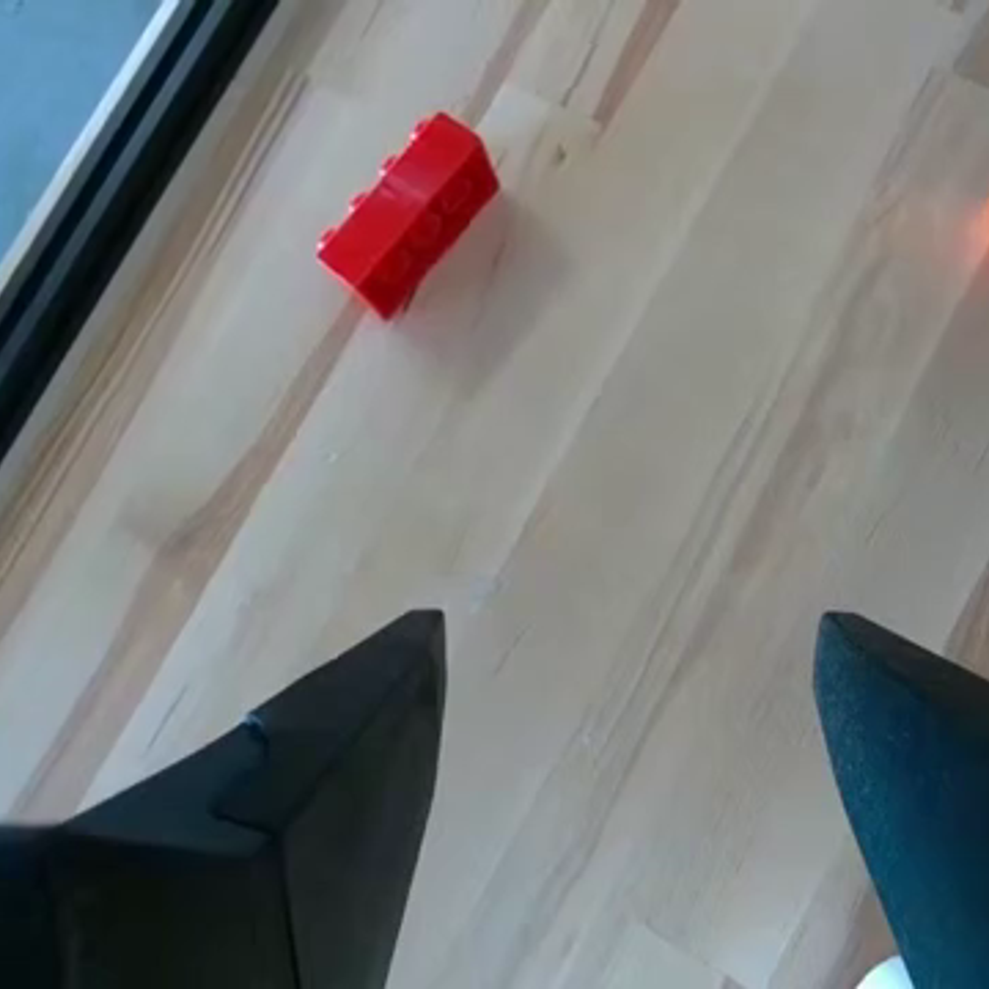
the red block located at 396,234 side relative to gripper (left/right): left
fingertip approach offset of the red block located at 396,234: 8 in
